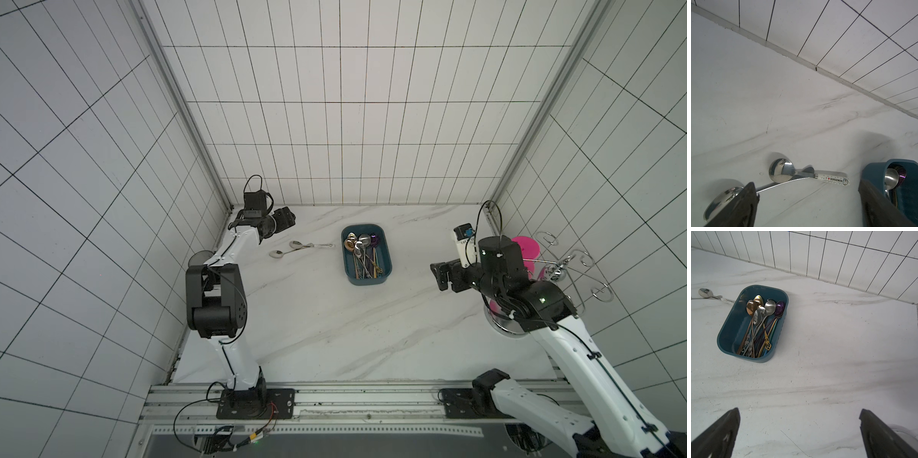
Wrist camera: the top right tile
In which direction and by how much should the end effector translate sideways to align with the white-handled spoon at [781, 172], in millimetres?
42 millimetres left or so.

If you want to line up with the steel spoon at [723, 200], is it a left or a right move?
I'm going with left.

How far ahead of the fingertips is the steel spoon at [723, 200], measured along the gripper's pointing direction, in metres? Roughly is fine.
0.04 metres more.

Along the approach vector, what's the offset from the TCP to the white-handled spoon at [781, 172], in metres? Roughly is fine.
That'd be 0.09 metres.

